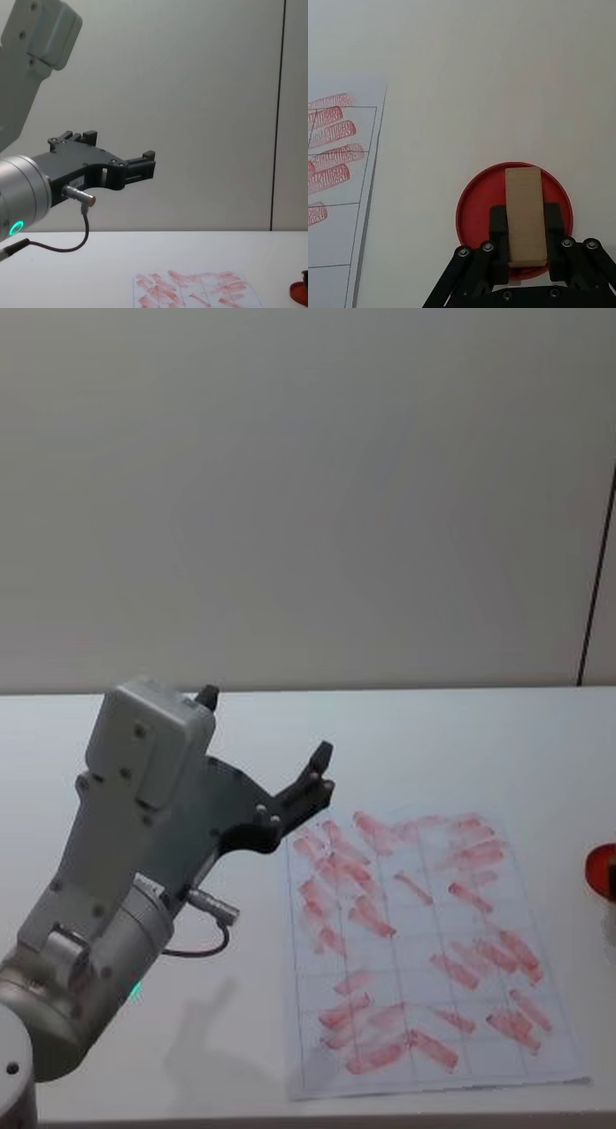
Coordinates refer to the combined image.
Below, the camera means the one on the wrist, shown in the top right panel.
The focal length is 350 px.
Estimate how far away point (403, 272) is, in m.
0.185
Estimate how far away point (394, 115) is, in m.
0.228
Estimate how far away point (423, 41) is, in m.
0.255
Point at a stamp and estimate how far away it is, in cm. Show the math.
Location: (526, 214)
Edge pixels: (522, 167), (528, 267)
Span in pixels = sqrt((528 - 522)^2 + (267 - 167)^2) = 100 px
True span ≈ 4.5 cm
Distance = focal length * true span / span in pixels = 350 * 4.5 / 100 = 15.8 cm
